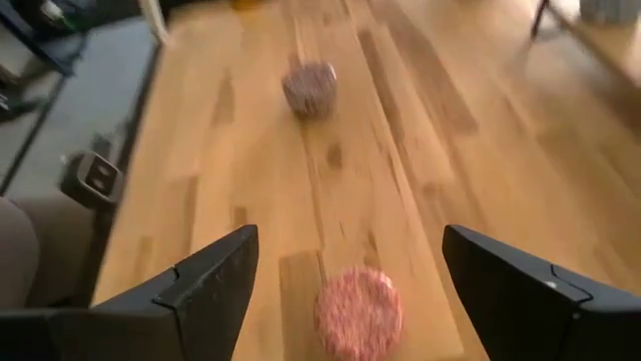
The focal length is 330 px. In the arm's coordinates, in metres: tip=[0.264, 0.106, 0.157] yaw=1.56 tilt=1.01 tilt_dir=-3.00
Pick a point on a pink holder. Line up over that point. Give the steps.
Pink holder: pixel (358, 313)
Going straight down, the gripper lands at: (390, 324)
Offset right in the picture: about -0.021 m
Offset up in the picture: about 0.008 m
Picture right, in the arm's axes = (cos(yaw), sin(yaw)) = (cos(1.56), sin(1.56)) = (0.011, 1.000)
Picture up, in the arm's axes = (-sin(yaw), cos(yaw)) = (-1.000, 0.011)
Move = offset right * picture right + offset up * picture up = -0.021 * (0.011, 1.000) + 0.008 * (-1.000, 0.011) = (-0.008, -0.021) m
New position = tip + move = (0.264, 0.106) + (-0.008, -0.021) = (0.256, 0.085) m
Distance to move = sqrt((-0.008)^2 + (-0.021)^2) = 0.022 m
Lined up to begin with (within 0.02 m)? 0.022 >= 0.02, so no
